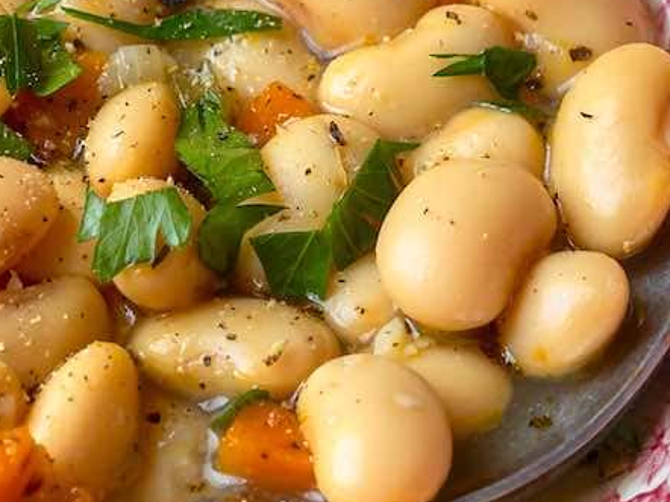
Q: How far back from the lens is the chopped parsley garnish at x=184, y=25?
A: The chopped parsley garnish at x=184, y=25 sits about 55.5 cm away.
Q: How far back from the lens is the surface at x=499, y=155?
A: The surface at x=499, y=155 sits about 52.8 cm away.
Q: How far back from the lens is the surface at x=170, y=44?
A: The surface at x=170, y=44 sits about 55.5 cm away.
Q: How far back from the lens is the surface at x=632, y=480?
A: The surface at x=632, y=480 sits about 51.7 cm away.
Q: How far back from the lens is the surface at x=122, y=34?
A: The surface at x=122, y=34 sits about 55.2 cm away.
